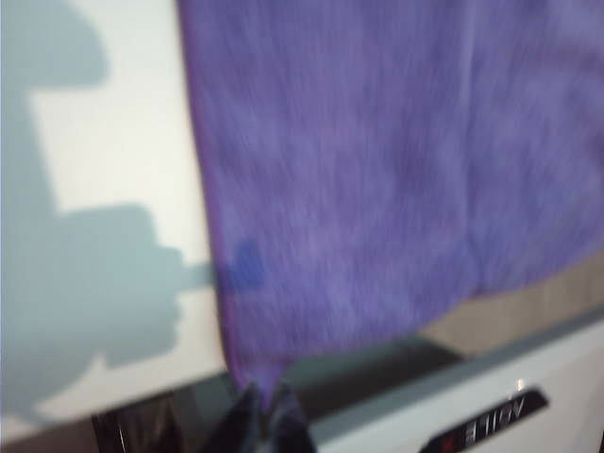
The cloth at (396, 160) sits 219 mm from the camera.
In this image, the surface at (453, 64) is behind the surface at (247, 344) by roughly 30 mm.
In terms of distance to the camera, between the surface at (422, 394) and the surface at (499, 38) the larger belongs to the surface at (422, 394).
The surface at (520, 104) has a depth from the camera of 252 mm.
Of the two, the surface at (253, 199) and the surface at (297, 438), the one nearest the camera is the surface at (297, 438).
